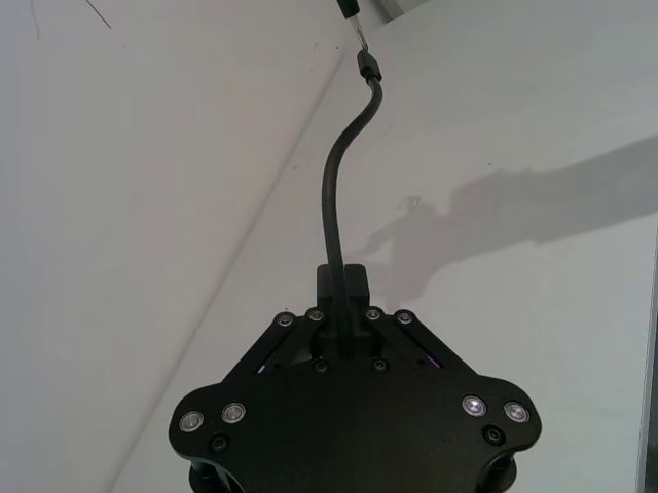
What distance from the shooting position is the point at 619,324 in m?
0.237

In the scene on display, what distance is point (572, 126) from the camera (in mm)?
340

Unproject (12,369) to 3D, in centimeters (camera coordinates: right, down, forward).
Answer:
(-34.0, 12.7, 43.1)

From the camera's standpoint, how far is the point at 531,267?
293mm

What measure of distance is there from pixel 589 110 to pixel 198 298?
516mm

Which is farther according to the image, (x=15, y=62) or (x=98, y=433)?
(x=98, y=433)

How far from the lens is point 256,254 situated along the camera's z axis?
58.6 centimetres

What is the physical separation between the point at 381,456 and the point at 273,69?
28.04 inches

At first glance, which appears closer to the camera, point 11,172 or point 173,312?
point 11,172

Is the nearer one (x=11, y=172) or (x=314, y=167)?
(x=11, y=172)

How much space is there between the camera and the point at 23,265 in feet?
1.437

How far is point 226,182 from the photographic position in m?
0.625

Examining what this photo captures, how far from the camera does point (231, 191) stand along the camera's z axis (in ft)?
2.071

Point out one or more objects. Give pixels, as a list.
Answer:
- data cable (329, 195)

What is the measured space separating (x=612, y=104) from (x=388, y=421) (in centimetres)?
35.4

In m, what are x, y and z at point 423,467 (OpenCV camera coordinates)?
(0.020, 0.046, 0.086)

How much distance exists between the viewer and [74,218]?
1.555ft

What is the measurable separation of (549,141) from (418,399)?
32.6 centimetres
